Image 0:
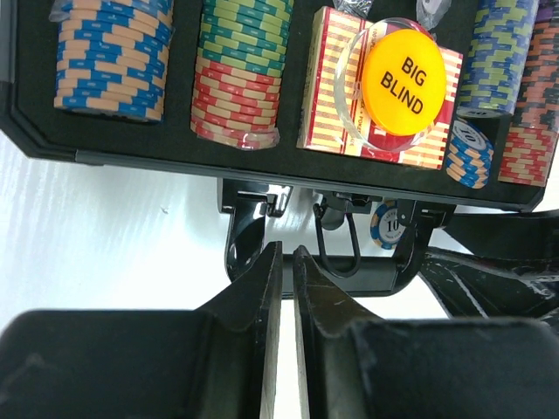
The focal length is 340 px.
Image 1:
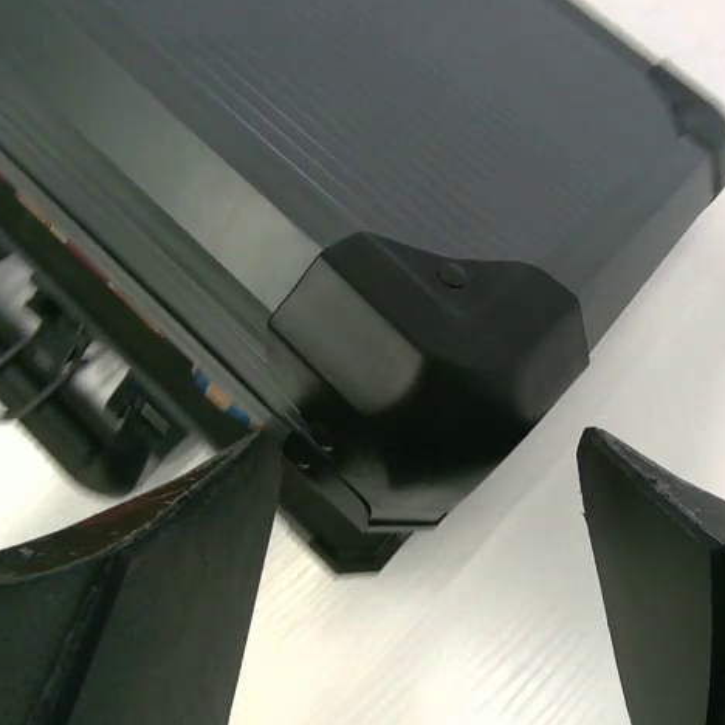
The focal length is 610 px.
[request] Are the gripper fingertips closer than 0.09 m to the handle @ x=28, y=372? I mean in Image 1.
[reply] nope
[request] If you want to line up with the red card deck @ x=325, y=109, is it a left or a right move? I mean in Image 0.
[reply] right
